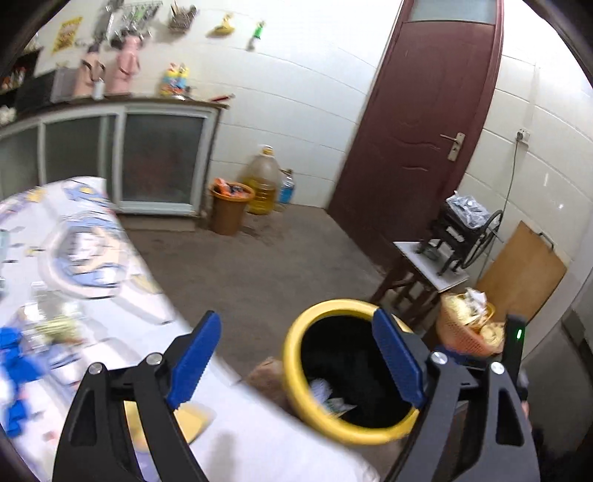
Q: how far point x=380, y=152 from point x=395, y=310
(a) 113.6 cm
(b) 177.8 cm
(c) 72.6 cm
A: (a) 113.6 cm
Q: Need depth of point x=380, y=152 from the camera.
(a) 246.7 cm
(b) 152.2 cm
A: (b) 152.2 cm
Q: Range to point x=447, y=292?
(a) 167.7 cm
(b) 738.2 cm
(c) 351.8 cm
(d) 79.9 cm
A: (d) 79.9 cm
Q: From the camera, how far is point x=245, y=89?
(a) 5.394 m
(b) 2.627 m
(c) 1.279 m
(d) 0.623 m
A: (c) 1.279 m
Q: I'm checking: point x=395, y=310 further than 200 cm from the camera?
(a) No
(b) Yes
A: (a) No
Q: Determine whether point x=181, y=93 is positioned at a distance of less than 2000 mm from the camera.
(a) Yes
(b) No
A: (a) Yes
